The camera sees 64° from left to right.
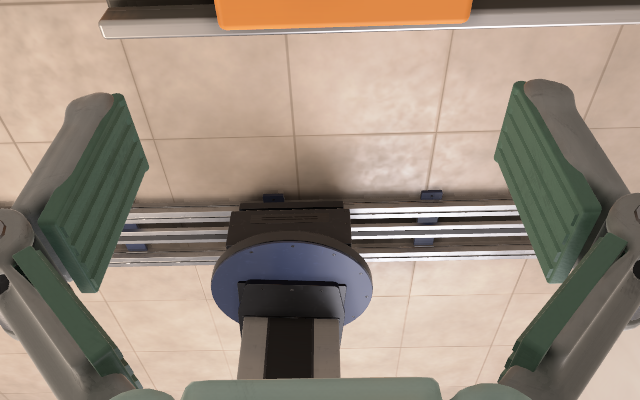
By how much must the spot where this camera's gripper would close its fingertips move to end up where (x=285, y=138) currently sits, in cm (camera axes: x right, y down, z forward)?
(-8.8, -13.7, 116.9)

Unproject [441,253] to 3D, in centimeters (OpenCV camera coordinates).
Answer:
(37.4, 16.4, 156.9)

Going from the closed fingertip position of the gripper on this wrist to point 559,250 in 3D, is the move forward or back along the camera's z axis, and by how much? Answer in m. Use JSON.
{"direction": "back", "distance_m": 0.031}

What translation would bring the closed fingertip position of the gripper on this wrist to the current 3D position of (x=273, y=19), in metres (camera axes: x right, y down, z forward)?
(-0.016, -0.044, 0.045)

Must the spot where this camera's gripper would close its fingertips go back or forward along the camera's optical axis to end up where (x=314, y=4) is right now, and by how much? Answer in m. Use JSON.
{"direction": "forward", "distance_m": 0.041}

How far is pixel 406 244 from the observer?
1589mm

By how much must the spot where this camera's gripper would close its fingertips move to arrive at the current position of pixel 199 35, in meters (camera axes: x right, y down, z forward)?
(-0.046, -0.044, 0.062)

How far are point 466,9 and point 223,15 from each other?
8.5cm

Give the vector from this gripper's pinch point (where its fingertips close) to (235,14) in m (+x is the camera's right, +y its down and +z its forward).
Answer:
(-0.029, -0.045, 0.043)

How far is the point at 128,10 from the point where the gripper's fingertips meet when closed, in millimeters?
112

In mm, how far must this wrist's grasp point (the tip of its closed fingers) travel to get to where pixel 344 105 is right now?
1119

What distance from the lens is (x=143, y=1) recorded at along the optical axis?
0.201m

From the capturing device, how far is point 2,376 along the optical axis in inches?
87.61

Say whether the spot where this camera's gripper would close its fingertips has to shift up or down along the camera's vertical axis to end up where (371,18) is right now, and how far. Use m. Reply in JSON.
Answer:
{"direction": "up", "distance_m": 0.044}

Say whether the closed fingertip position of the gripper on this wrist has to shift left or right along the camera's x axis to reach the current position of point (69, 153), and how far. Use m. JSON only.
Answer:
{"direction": "left", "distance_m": 0.053}

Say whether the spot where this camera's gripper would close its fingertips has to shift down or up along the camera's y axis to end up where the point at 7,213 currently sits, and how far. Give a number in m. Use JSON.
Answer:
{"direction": "down", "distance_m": 0.022}

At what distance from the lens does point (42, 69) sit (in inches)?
45.78

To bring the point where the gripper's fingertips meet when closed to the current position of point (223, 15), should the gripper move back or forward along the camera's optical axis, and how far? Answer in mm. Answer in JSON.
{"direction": "forward", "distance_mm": 44}
